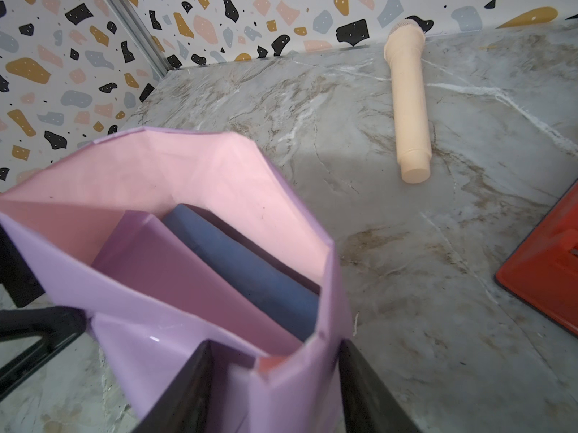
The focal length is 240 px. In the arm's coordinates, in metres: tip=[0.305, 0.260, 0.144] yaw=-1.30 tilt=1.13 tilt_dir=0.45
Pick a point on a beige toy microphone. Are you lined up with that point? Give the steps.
Beige toy microphone: at (403, 48)
Spot straight below the gripper: (330, 377)
Offset right in the image ≈ 0.145 m
Offset up in the image ≈ 0.322 m
Image right, in the arm's axes = (cos(yaw), sin(yaw)) = (cos(-1.30), sin(-1.30)) = (0.267, -0.964)
Image up, in the arm's axes = (-sin(yaw), cos(yaw)) = (0.964, 0.267)
Move = offset right · image right + offset up · image up = 0.145 · (0.267, -0.964) + 0.322 · (0.964, 0.267) = (0.349, -0.054) m
New position = tip + move = (0.305, 0.260) + (0.349, -0.054) = (0.654, 0.206) m
Length of the move = √(0.349² + (-0.054)²) = 0.353 m
Lined up (within 0.02 m)? 0.353 ≥ 0.02, so no
